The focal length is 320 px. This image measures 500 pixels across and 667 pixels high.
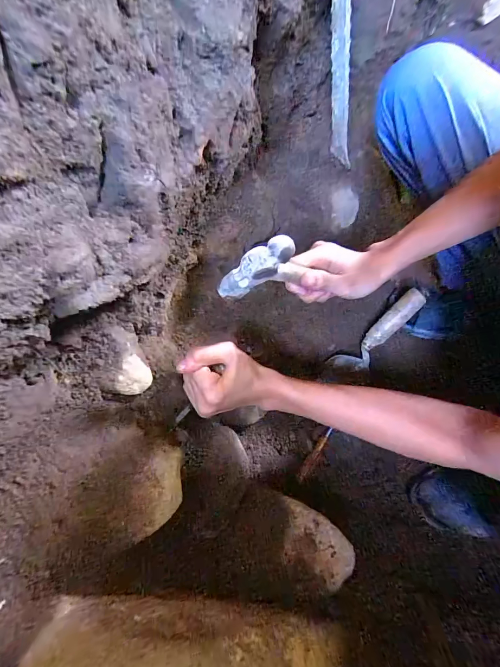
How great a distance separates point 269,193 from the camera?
1.833 ft

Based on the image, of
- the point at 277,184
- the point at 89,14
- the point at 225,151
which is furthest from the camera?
the point at 277,184

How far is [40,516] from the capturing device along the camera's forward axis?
325 mm

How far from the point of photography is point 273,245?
10.30 inches

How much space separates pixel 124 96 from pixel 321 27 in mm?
473

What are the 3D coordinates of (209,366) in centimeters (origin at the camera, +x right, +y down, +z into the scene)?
(-4.5, 3.6, 35.8)

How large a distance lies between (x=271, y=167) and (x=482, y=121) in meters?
0.30

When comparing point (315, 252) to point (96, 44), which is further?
point (315, 252)

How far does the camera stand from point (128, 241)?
12.65 inches

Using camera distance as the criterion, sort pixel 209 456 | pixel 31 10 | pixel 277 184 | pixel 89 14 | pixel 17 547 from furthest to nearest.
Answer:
1. pixel 277 184
2. pixel 209 456
3. pixel 17 547
4. pixel 89 14
5. pixel 31 10

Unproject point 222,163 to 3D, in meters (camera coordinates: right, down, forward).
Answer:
(-0.036, -0.221, 0.418)

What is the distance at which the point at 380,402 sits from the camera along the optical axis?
1.206ft

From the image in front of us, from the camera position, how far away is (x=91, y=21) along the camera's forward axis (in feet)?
0.73

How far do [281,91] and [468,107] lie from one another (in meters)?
0.27

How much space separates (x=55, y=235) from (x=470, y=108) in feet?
1.75

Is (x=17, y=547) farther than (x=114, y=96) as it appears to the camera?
Yes

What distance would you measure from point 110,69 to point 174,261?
0.767ft

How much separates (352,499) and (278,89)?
26.15 inches

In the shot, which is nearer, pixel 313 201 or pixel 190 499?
pixel 190 499

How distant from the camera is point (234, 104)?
14.55 inches

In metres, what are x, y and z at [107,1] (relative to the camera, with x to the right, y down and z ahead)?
(-0.111, -0.257, 0.249)

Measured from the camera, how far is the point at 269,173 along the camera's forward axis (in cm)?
55.7

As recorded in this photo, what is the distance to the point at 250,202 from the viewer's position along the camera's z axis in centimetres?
53.4
